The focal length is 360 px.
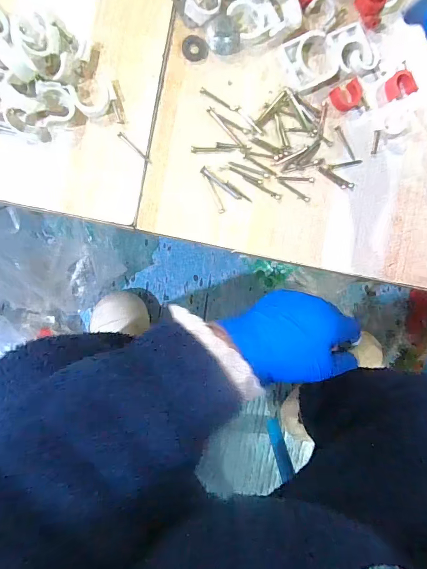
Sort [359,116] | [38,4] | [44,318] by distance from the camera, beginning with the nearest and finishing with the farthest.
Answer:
[38,4] < [359,116] < [44,318]

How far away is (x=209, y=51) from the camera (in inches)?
11.11

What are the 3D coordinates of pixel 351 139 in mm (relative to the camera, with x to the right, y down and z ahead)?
(117, -123, 302)

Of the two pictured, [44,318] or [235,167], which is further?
[44,318]

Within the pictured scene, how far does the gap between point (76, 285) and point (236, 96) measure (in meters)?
0.48

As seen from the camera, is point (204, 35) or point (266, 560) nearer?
point (266, 560)

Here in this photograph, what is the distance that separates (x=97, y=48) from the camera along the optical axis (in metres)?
0.27

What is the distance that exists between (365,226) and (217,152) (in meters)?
0.14

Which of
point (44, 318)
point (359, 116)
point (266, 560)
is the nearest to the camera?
point (266, 560)

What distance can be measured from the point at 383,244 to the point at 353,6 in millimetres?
201

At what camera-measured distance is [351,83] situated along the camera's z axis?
29.7 cm

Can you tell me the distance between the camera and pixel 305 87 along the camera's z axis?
0.940 ft

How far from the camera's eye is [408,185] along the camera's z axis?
311mm

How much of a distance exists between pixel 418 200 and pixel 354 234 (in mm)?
68

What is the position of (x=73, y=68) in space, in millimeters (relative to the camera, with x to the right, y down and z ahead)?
(-103, -159, 262)

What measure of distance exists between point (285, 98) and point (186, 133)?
0.09 m

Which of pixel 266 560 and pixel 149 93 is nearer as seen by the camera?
pixel 266 560

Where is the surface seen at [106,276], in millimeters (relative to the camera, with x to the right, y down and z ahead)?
(-211, -16, 702)

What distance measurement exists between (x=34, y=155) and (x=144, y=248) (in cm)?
45.6

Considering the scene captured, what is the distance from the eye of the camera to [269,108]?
11.36 inches

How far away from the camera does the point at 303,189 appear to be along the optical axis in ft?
0.97

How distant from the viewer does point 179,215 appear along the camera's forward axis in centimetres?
27.9

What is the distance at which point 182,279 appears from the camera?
0.74 meters
